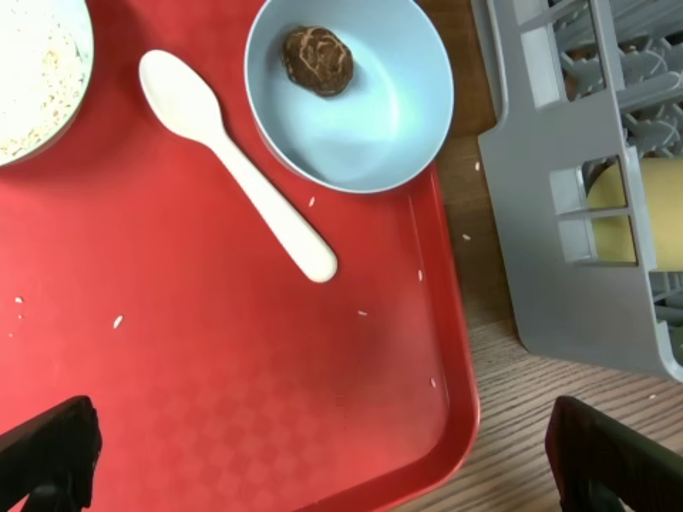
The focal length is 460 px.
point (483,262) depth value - 0.33 metres.
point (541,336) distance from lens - 0.32 metres.
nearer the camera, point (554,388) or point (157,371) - Point (157,371).
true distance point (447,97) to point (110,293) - 0.22 metres.
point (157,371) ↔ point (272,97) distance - 0.17 metres.
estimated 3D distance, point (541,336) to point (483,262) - 0.06 metres.
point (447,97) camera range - 0.26 metres.
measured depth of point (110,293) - 0.24 metres.
